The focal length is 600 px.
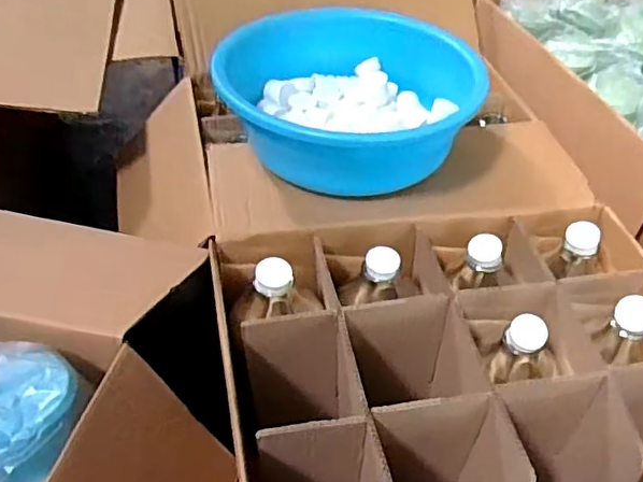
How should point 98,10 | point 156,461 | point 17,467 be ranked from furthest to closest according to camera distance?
point 98,10 → point 156,461 → point 17,467

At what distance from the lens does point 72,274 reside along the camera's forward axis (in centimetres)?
106.5

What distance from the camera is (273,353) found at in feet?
2.502

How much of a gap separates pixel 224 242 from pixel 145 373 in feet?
0.811

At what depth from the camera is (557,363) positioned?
75.8 centimetres

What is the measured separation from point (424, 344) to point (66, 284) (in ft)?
2.056

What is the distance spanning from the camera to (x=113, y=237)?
106.9 centimetres

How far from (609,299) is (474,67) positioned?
15.63 inches

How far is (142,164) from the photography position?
1.101 meters

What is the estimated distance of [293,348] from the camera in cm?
76.3

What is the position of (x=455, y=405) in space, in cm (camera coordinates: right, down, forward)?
(15.5, 18.9, 65.9)

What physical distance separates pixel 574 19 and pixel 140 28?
2.846ft

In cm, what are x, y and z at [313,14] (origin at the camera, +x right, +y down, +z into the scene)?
(-0.6, -34.0, 97.9)

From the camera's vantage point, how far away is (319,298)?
847mm

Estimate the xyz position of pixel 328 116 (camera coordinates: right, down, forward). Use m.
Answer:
(0.016, -0.188, 0.975)

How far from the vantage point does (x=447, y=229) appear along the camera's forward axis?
0.864 meters

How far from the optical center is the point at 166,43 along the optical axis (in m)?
1.279

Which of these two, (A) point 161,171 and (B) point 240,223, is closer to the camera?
(B) point 240,223

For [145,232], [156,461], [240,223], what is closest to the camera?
[156,461]

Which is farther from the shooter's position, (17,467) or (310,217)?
(310,217)

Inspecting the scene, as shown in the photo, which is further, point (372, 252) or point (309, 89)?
point (309, 89)

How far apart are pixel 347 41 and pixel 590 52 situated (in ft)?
1.497

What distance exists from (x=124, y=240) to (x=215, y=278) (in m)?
0.338
